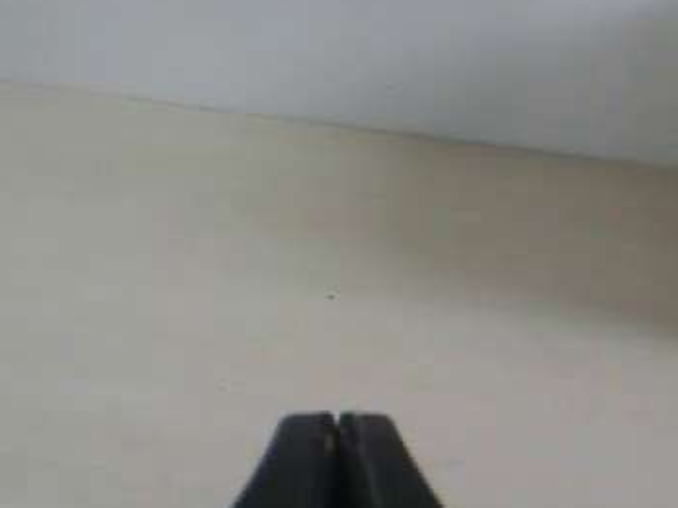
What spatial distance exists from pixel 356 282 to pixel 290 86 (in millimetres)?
213

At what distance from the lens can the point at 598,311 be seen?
51.0 centimetres

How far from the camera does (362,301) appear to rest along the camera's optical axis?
0.497 meters

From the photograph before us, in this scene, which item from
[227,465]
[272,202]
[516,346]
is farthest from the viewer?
[272,202]

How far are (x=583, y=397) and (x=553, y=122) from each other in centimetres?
27.0

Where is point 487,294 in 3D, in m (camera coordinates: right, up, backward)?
(0.080, -0.021, -0.515)

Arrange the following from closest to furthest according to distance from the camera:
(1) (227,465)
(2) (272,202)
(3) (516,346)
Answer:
(1) (227,465), (3) (516,346), (2) (272,202)

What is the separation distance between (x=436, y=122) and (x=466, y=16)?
80 millimetres

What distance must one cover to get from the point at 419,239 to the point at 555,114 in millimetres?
168

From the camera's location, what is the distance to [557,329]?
0.492 meters

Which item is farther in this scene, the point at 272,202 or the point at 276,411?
the point at 272,202

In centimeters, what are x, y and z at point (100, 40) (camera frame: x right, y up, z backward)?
(-16.7, 15.0, -67.2)

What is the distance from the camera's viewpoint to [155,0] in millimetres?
650

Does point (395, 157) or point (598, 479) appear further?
point (395, 157)

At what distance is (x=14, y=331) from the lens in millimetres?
450

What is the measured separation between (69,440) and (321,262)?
18.2 centimetres

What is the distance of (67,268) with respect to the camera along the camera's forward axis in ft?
1.641

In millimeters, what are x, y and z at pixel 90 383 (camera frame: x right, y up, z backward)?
(-109, -57, -424)

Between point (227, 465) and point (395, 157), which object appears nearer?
point (227, 465)

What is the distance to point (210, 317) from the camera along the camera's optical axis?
473 millimetres

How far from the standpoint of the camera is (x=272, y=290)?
50.1 cm

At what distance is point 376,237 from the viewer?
1.830ft

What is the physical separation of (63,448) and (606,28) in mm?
430
